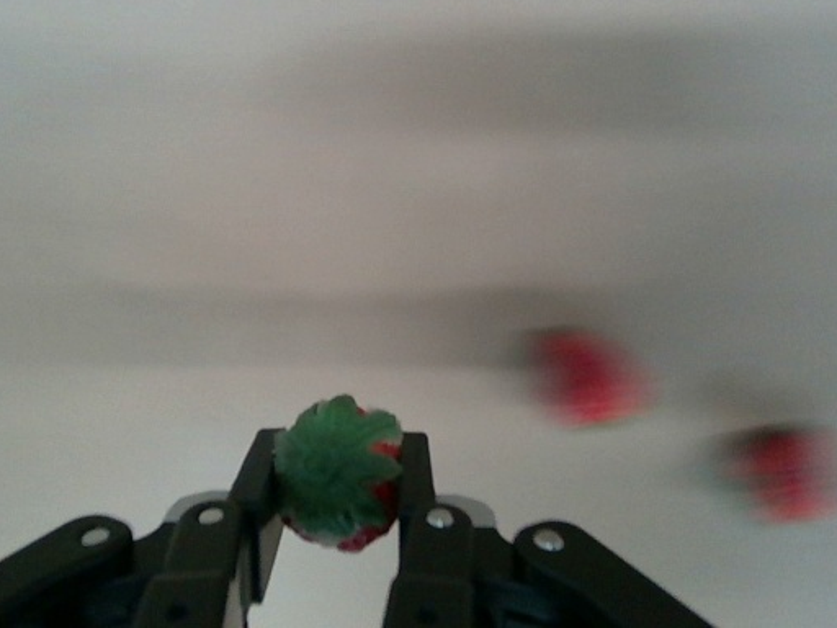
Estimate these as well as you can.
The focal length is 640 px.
Q1. How far into the scene is the strawberry seen at <337, 473>, counting from the camera?
A1. 134 mm

Q2. the strawberry seen at <337, 473>, width
A2. 28 mm

